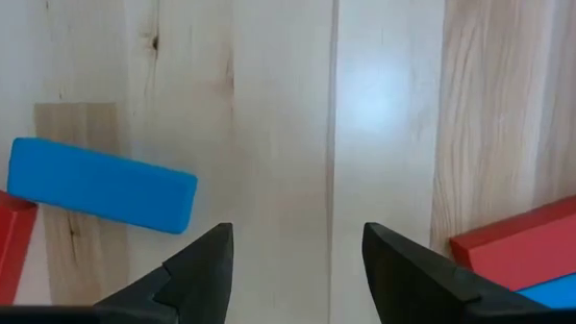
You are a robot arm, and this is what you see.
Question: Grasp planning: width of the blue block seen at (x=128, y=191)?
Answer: ~1.0 in

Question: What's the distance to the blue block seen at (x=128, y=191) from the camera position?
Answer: ~5.4 in

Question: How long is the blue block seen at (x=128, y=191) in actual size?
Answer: ~3.0 in

